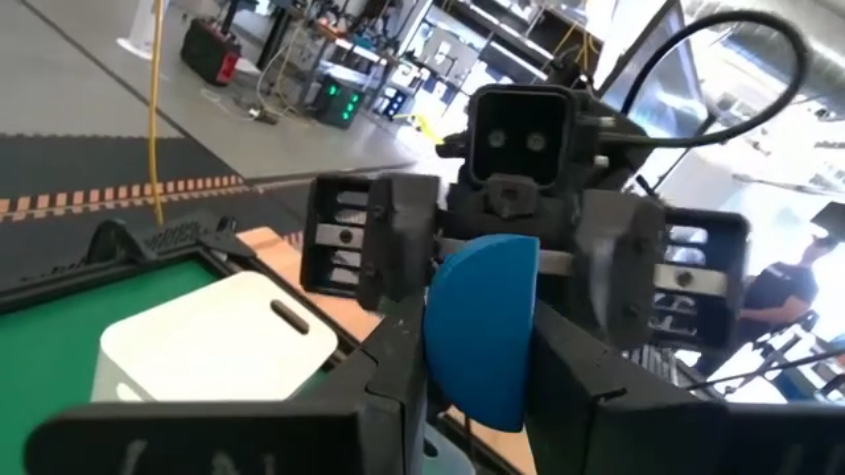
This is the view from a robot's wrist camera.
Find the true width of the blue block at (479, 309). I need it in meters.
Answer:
0.021
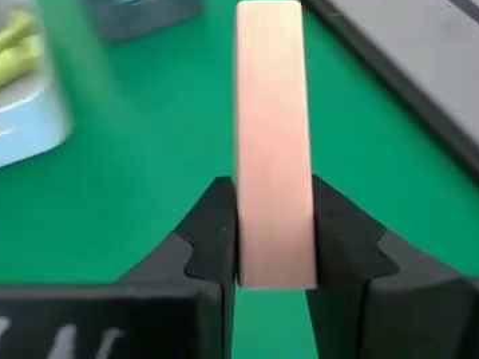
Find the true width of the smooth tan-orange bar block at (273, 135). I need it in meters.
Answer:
0.015
